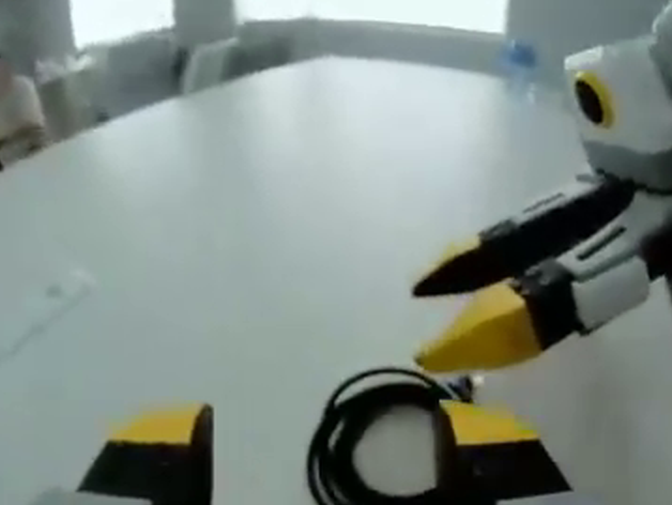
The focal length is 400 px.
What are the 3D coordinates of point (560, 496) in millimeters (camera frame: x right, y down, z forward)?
(47, 51, 61)

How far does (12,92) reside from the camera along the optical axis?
1.399m

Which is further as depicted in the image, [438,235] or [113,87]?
[113,87]

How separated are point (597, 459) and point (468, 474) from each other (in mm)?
225

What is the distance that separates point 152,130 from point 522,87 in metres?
1.173

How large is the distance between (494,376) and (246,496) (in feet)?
0.646

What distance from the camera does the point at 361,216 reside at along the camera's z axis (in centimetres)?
47.4

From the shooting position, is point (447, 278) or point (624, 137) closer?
point (624, 137)

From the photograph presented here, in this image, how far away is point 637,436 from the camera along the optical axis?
21.4 centimetres

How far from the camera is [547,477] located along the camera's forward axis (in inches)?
2.72

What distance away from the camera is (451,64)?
1935 millimetres

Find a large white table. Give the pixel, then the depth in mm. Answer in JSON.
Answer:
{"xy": [173, 250], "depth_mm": 412}

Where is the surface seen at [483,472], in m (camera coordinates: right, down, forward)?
(0.033, 0.049, 0.075)

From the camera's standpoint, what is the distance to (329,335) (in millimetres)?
318

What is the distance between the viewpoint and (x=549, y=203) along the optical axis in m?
0.197

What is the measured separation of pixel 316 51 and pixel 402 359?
2359 mm

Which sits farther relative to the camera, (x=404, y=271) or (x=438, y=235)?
(x=438, y=235)

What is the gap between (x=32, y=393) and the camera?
240 mm
